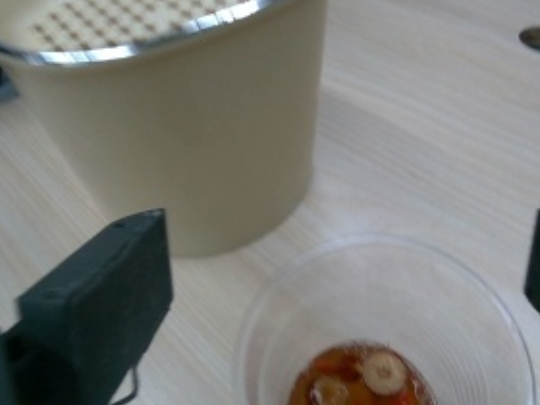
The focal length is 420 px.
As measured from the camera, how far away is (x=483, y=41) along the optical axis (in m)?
0.350

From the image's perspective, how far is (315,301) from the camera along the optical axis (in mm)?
210

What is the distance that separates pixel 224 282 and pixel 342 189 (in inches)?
3.56

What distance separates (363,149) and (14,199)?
225mm

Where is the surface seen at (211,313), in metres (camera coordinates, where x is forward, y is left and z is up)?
(0.213, 0.029, -0.055)

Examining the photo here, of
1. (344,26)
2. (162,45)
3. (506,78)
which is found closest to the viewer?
(162,45)

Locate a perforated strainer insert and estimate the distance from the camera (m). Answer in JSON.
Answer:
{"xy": [145, 2], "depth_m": 0.208}

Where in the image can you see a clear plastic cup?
(384,323)

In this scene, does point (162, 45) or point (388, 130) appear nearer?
point (162, 45)

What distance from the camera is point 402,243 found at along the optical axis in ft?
0.744

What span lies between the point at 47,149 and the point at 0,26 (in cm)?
12.0

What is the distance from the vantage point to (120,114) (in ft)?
0.500

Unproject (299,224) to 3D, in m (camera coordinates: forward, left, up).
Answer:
(0.242, -0.018, -0.013)

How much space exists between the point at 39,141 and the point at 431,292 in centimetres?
28.0

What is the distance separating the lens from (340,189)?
256 mm

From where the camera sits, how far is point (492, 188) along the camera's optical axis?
245mm

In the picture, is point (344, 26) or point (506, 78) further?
point (344, 26)

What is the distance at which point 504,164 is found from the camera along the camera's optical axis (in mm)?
256

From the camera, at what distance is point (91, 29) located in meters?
0.196
